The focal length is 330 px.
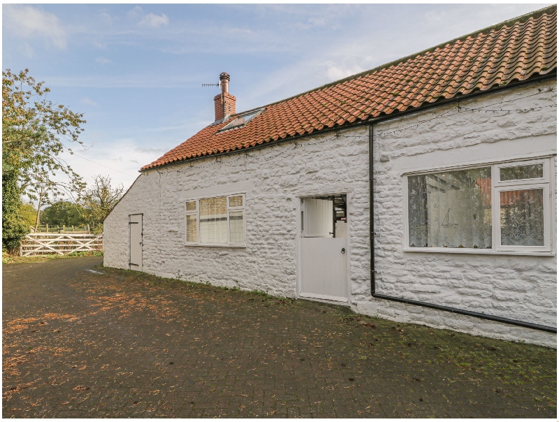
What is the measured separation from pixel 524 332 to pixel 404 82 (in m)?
5.64

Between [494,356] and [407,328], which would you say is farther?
[407,328]

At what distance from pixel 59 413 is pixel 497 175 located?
673cm

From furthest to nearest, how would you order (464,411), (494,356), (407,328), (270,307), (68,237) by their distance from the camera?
1. (68,237)
2. (270,307)
3. (407,328)
4. (494,356)
5. (464,411)

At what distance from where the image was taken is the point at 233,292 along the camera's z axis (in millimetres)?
9094

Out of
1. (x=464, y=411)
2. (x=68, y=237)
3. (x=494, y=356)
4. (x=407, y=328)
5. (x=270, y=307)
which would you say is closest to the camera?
(x=464, y=411)

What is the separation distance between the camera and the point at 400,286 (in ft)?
20.8

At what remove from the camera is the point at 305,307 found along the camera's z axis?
740cm

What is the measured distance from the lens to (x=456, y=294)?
5.71m

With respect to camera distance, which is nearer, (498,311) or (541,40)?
(498,311)

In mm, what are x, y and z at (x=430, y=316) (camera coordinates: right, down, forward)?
(2751, 1913, 5973)

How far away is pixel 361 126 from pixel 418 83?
65.6 inches

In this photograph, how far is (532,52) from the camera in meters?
6.00

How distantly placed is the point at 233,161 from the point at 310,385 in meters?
6.85

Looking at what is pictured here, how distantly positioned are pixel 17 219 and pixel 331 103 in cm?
1943

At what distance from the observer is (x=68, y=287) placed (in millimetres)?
10508

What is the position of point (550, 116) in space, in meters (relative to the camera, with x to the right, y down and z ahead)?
(4.05, -1.41, 4.89)

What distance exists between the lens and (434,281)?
19.5 feet

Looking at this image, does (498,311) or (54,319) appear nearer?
(498,311)

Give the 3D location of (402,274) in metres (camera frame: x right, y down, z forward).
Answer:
(2.37, 1.22, 6.32)

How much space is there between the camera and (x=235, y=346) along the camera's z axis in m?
5.16

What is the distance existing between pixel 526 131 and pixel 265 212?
5.64 m

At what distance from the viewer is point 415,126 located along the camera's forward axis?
20.5ft
